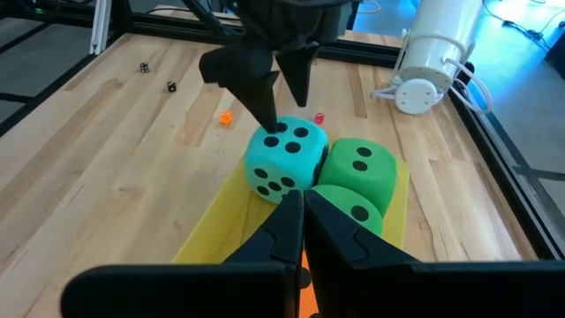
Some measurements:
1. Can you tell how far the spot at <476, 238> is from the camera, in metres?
About 0.360 metres
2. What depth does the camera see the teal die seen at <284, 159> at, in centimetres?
About 30.3 centimetres
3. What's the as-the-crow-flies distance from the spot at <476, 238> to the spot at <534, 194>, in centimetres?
About 12.5 centimetres
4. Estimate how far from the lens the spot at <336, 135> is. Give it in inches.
About 18.6 inches
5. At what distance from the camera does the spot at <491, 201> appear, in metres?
About 0.405 metres
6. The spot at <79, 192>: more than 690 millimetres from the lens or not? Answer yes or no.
No
